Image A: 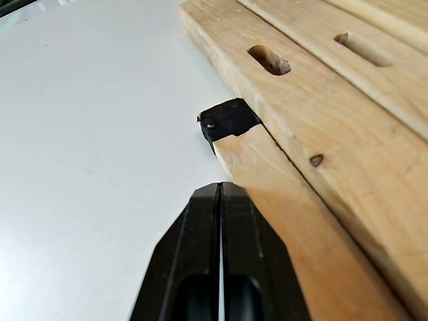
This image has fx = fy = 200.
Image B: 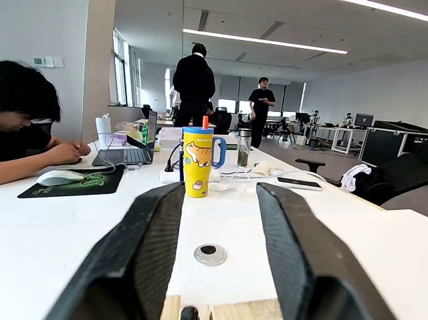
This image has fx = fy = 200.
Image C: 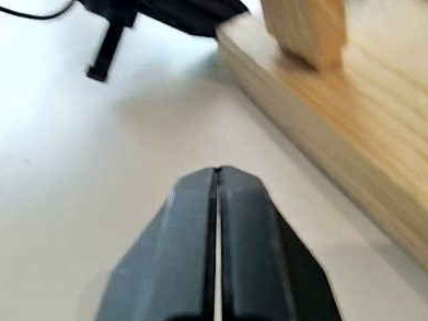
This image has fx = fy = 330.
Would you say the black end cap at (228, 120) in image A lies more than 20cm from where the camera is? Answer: no
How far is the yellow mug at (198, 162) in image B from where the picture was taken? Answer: The yellow mug at (198, 162) in image B sits about 57.4cm away.
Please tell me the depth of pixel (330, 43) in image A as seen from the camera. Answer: Estimated at 11.9cm.
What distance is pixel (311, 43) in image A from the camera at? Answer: About 12.2cm from the camera.
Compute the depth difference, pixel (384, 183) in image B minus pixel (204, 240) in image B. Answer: I'd say 81.7cm.
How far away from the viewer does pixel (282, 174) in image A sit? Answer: The camera is 9.4cm from pixel (282, 174) in image A.
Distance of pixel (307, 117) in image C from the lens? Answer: Approximately 14.9cm.
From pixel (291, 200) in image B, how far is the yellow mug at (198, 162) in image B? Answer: Around 51.0cm.
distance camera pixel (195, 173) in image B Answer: Estimated at 58.6cm.
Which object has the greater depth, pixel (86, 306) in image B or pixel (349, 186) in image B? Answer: Pixel (349, 186) in image B is the farther one.
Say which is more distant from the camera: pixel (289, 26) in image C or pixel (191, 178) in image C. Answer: The farther one is pixel (289, 26) in image C.
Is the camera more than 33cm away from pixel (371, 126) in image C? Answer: no
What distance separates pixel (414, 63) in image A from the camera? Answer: Roughly 10.4cm.
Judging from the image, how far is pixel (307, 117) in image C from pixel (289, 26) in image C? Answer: ~4.4cm
